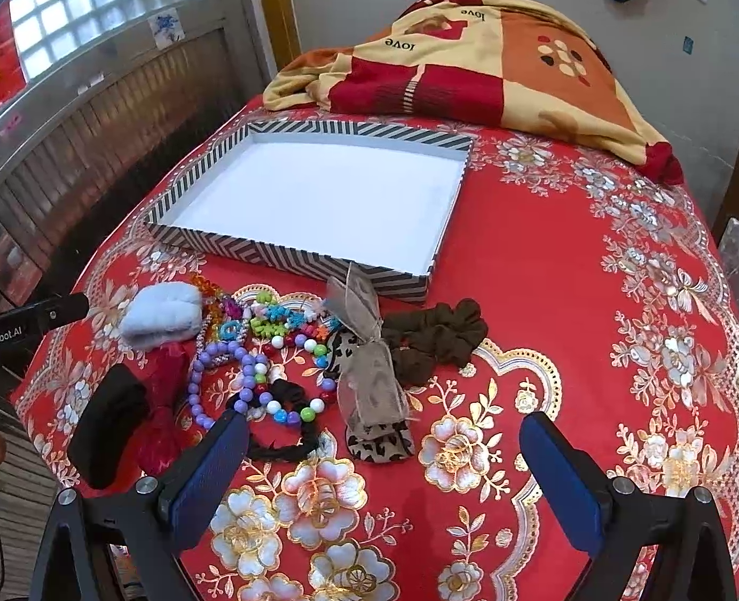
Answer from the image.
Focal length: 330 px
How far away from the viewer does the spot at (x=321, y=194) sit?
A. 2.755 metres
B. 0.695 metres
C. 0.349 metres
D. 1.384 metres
C. 0.349 metres

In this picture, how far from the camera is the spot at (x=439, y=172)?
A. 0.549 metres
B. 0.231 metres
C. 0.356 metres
C. 0.356 metres

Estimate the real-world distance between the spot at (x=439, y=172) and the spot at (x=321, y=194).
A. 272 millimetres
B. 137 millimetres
B. 137 millimetres

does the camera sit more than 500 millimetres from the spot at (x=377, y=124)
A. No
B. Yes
A. No

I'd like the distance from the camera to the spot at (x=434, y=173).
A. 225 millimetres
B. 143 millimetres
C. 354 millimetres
C. 354 millimetres

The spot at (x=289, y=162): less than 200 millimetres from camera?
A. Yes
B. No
B. No

